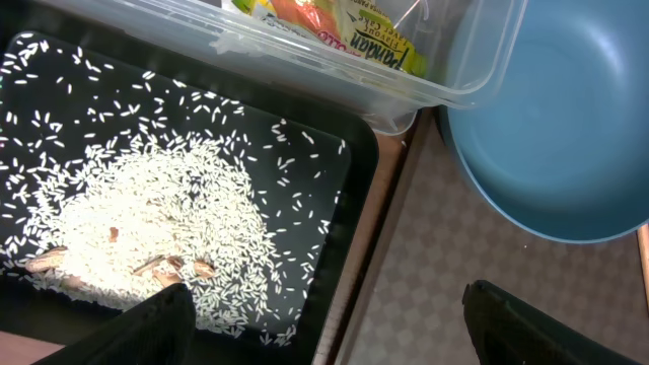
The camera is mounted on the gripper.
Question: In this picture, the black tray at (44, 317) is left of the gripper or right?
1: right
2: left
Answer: 2

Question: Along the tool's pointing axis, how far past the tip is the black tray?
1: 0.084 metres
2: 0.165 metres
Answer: 1

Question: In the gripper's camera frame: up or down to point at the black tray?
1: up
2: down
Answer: 2

